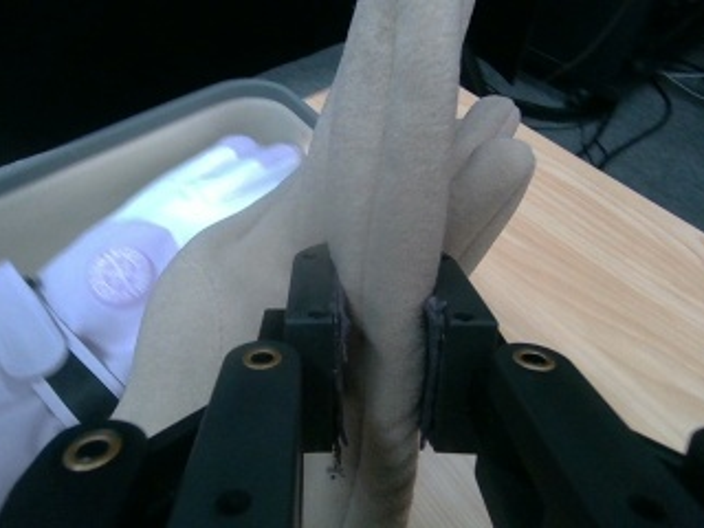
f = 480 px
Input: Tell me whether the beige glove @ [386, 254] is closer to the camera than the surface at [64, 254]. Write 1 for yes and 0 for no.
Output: 1
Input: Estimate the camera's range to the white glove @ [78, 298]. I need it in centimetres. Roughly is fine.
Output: Looks like 21 cm.
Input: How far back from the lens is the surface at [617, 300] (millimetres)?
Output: The depth is 320 mm.
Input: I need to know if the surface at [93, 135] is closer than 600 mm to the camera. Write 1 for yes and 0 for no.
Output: 1
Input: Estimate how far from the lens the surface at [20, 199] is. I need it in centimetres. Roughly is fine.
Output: It's 26 cm away.
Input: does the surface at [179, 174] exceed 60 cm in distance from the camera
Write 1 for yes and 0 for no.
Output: 0
